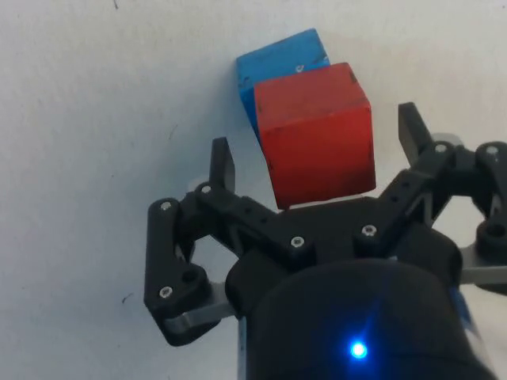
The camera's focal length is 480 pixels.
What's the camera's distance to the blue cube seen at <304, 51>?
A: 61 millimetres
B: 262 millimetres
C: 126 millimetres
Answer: B
